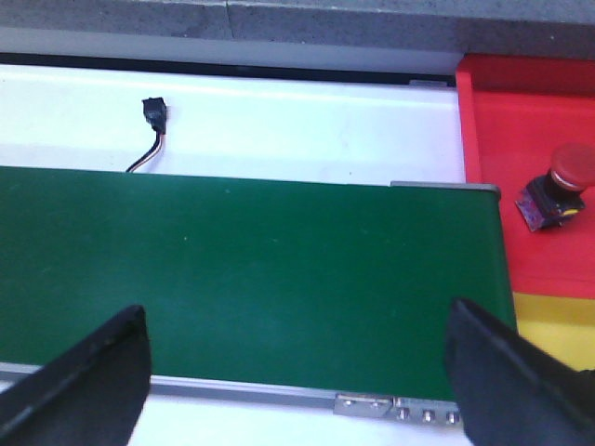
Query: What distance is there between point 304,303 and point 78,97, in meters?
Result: 0.353 m.
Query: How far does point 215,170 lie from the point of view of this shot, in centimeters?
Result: 43.4 cm.
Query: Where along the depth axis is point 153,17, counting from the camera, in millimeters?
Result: 428 mm.
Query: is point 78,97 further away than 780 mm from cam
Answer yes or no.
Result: No.
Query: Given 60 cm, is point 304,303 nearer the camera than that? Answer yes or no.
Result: Yes.
